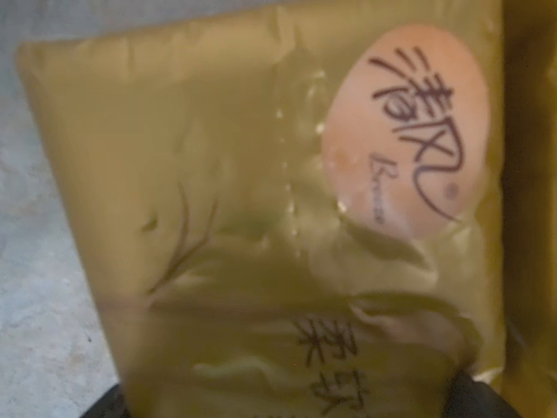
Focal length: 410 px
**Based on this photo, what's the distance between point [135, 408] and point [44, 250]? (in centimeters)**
9.3 centimetres

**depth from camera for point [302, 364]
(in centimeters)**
7.3 centimetres

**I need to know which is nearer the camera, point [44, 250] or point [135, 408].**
Point [135, 408]

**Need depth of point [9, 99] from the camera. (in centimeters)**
13.2 centimetres

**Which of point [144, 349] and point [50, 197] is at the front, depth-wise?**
Point [144, 349]

